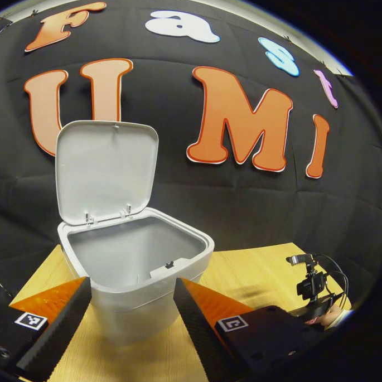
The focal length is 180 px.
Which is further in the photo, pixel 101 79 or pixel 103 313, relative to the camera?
pixel 101 79

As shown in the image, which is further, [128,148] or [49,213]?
[49,213]

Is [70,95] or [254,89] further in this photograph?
[254,89]

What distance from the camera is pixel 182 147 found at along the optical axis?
1.482 feet

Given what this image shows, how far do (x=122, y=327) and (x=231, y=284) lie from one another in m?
0.439

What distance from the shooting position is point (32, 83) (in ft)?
0.830

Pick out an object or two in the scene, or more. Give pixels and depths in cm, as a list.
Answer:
- raised lid [106,172]: 28.9 cm

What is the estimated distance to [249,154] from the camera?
50.6cm

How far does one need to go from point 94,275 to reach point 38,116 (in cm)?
49.5

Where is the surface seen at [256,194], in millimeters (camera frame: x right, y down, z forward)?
(230, 10, 589)

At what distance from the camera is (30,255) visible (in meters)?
0.419

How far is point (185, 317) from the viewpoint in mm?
98

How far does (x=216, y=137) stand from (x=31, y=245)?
0.739 meters

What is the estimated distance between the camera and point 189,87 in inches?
15.50

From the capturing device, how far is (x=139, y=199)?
0.372 metres

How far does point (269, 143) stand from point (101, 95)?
0.494 m

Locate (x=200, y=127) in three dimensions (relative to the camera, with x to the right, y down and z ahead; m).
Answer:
(0.033, -0.187, 0.441)

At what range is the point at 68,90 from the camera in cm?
30.6
